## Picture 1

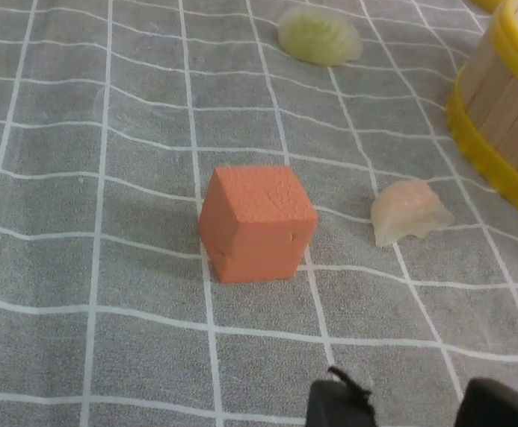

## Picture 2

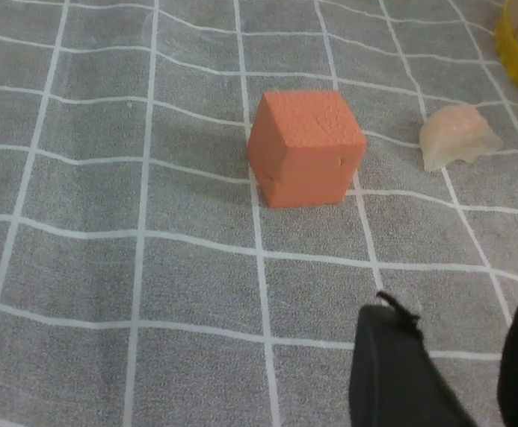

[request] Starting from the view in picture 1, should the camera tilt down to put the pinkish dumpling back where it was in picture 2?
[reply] yes
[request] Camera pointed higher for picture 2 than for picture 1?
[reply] no
